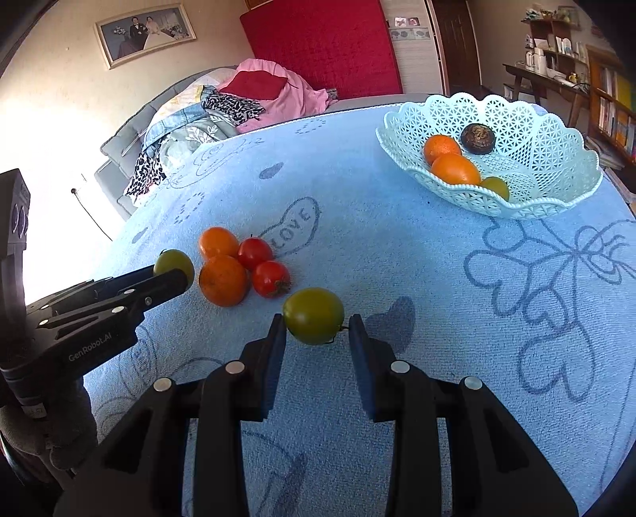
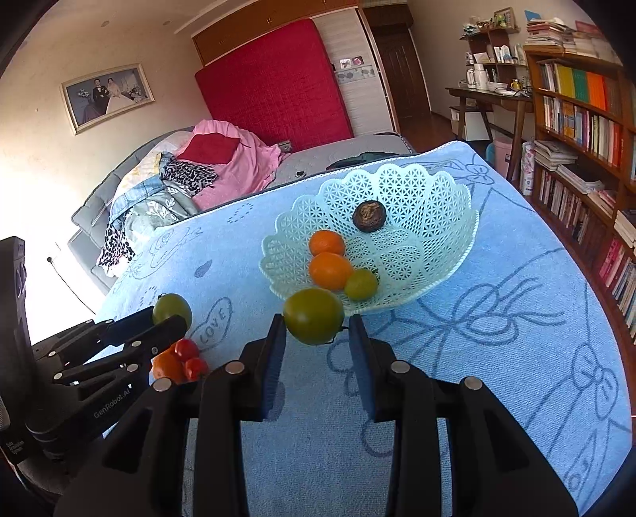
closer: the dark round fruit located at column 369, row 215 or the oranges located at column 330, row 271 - The oranges
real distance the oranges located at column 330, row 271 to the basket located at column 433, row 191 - 14.9 cm
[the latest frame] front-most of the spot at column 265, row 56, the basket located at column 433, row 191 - The basket located at column 433, row 191
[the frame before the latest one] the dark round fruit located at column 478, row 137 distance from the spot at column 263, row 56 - 350.6 cm
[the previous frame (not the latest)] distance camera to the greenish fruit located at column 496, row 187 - 14.1 cm
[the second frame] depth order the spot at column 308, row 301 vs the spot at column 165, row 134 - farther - The spot at column 165, row 134
